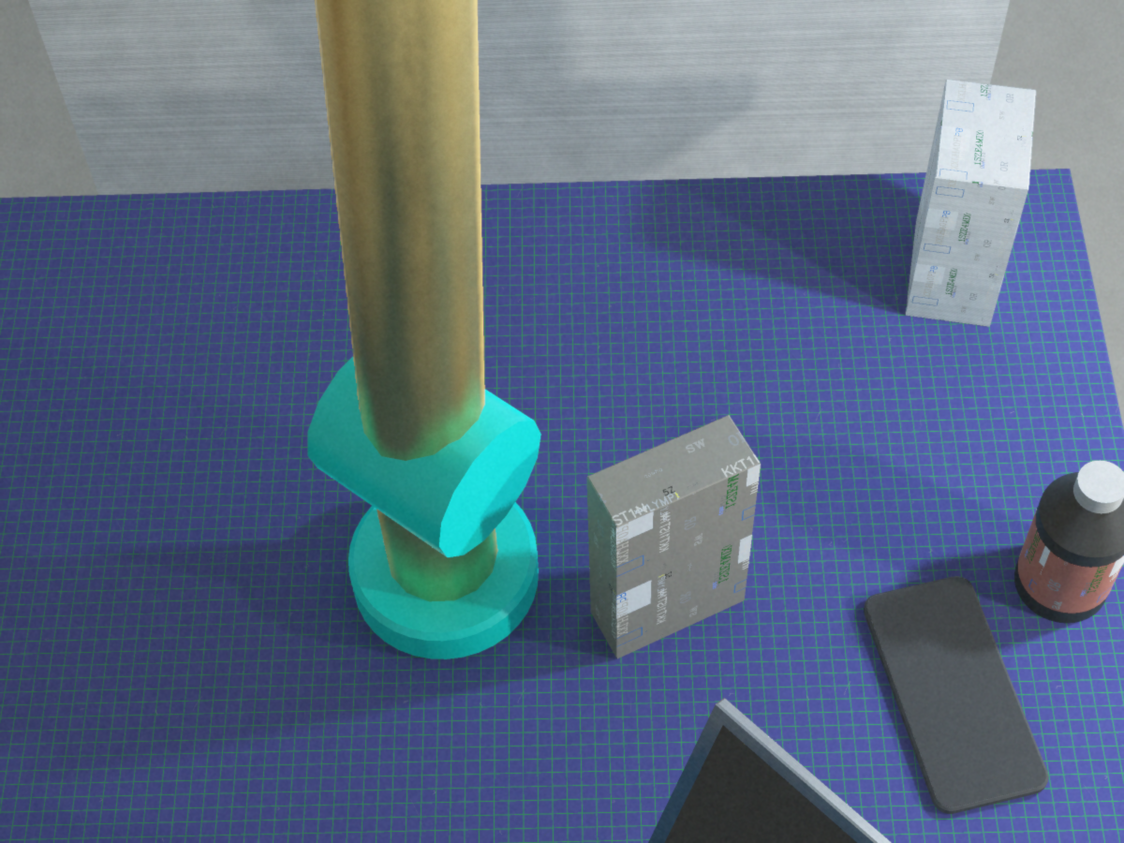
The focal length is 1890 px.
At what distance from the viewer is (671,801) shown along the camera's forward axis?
3.456ft

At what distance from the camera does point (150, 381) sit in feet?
4.491

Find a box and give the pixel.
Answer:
(970, 201)

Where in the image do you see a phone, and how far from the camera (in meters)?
(954, 695), 1.211 meters

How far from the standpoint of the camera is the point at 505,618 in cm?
122.5

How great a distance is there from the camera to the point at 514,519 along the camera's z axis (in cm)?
125.9

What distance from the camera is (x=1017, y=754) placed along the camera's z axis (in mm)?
1188

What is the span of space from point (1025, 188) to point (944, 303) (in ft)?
0.454

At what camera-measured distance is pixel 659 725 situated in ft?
3.982

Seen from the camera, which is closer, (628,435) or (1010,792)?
(1010,792)

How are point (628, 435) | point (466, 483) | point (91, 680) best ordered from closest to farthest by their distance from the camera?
1. point (466, 483)
2. point (91, 680)
3. point (628, 435)

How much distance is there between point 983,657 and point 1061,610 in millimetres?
60

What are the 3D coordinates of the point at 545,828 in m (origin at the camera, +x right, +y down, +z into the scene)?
(-0.010, 0.254, 1.178)

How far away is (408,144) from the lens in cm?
87.9

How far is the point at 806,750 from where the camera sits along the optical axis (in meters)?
1.202

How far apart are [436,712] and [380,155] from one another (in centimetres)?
46.0

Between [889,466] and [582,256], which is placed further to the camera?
[582,256]

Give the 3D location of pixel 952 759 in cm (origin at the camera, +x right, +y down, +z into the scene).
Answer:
(24.5, 21.2, 118.7)

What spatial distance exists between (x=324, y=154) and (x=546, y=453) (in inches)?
25.07
